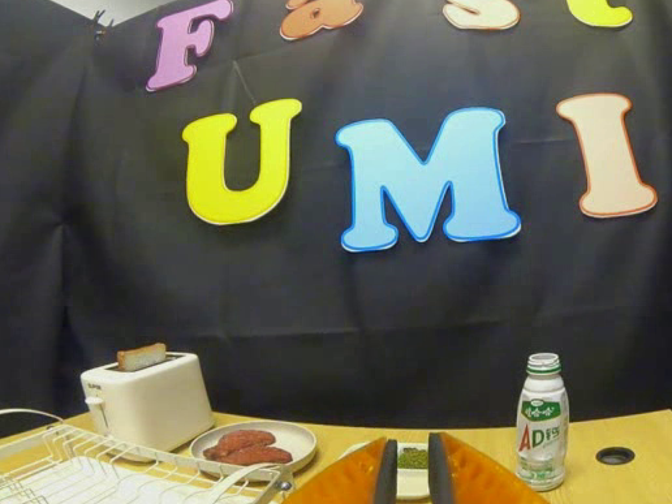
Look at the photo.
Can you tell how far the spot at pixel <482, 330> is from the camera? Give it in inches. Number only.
29.8
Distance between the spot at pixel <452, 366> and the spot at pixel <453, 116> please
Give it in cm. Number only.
57.1
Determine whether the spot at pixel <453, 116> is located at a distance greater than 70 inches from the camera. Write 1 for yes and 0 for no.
0
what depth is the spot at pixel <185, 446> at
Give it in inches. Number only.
25.1
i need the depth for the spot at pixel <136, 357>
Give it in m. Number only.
0.655
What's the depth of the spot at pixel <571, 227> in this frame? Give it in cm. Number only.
71.4
